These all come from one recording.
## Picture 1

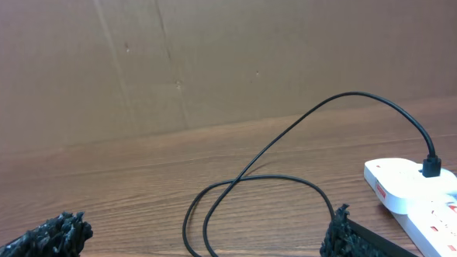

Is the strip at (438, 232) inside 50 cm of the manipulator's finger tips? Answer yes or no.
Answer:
yes
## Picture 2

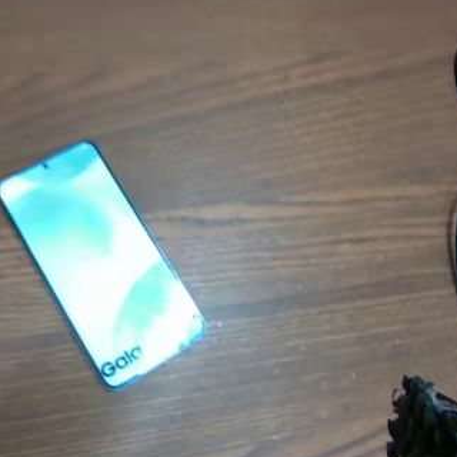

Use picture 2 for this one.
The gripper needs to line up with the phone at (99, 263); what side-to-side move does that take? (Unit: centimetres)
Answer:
5.4 cm left
